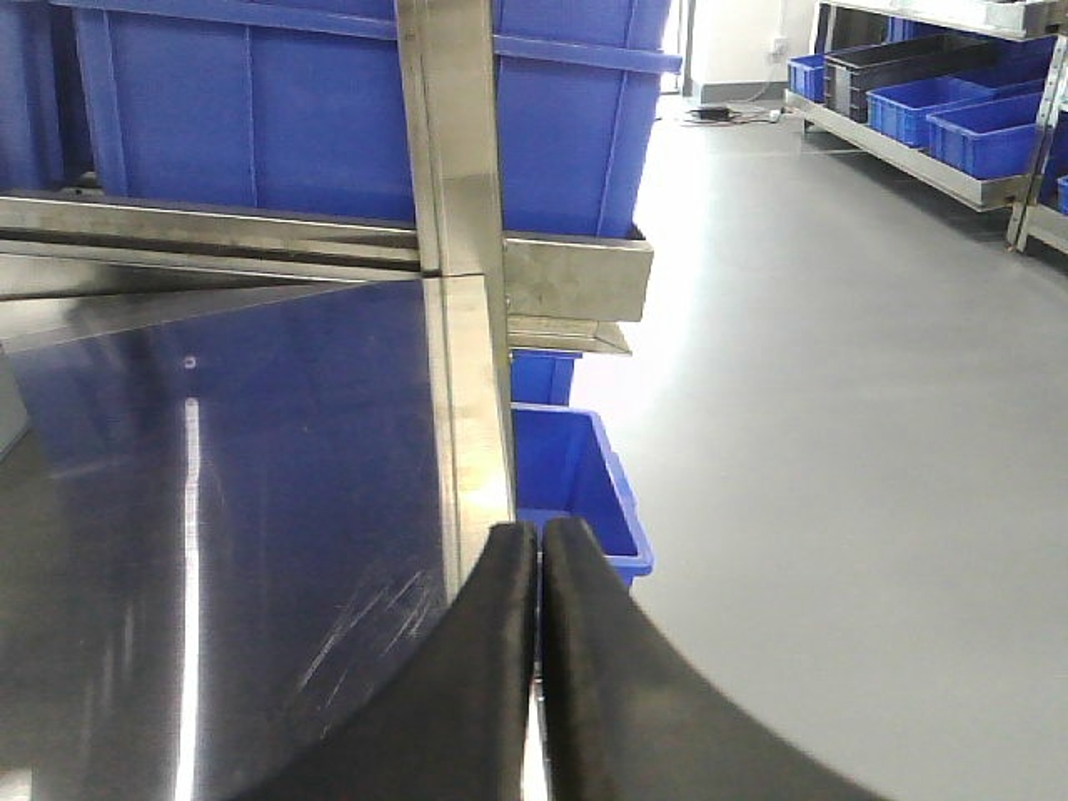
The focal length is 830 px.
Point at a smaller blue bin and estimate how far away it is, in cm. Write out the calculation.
Location: (985, 141)
Opposite edges: (929, 150), (1036, 132)
Apparent span = sqrt((1036 - 929)^2 + (150 - 132)^2) = 109 px
Real span ≈ 37.4 cm
Depth = focal length * real span / apparent span = 830 * 37.4 / 109 = 284.8 cm
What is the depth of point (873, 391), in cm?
201.7
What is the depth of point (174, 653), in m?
0.305
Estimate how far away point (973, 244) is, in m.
2.881
